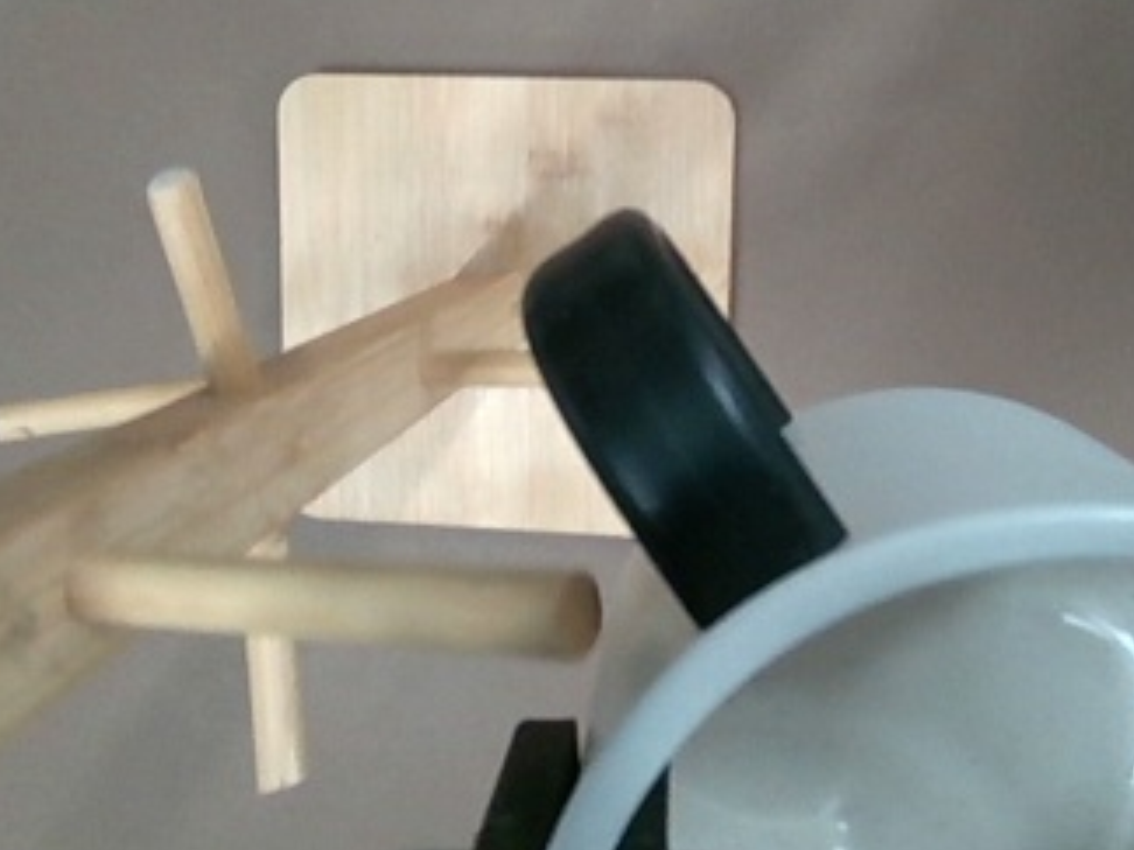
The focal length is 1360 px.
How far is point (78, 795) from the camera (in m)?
0.539
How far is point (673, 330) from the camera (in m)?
0.120
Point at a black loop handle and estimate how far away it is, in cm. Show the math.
Position in the image: (677, 421)
Opposite edges: (568, 247), (776, 575)
Size in pixels = sqrt((776 - 568)^2 + (575 - 247)^2) = 388 px
True size ≈ 3.6 cm
Depth = focal length * true size / size in pixels = 1360 * 3.6 / 388 = 12.6 cm
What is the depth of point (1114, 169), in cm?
45.9
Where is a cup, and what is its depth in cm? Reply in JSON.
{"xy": [974, 676], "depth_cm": 19.4}
